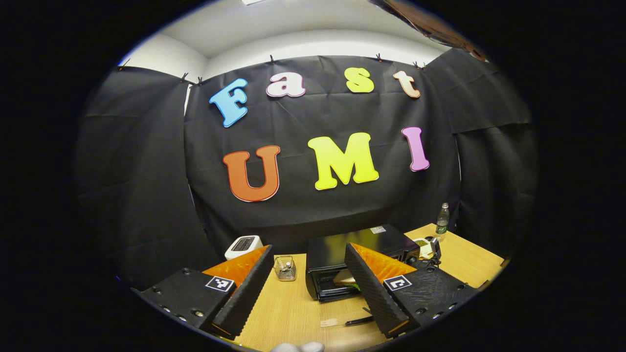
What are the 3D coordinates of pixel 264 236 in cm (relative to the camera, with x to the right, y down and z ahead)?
(-22.4, 31.2, 68.4)

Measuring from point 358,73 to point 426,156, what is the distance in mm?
683

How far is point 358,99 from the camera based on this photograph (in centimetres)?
71.1

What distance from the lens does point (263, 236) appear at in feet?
2.242

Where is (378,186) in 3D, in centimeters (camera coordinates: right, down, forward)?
(33.0, 3.7, 71.2)

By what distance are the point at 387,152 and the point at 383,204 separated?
0.299 metres

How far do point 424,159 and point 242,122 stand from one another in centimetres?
101.4

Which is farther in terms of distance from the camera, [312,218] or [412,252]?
[312,218]

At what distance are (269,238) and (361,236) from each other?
0.442m

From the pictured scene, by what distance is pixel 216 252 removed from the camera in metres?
0.678

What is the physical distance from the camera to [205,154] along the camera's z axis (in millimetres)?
664

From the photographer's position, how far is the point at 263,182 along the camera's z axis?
0.697 metres

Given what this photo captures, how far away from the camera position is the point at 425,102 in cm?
68.3

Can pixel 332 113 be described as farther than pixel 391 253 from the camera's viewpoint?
Yes

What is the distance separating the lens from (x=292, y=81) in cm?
69.3

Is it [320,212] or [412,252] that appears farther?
[320,212]

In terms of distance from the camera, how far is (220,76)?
2.105 feet
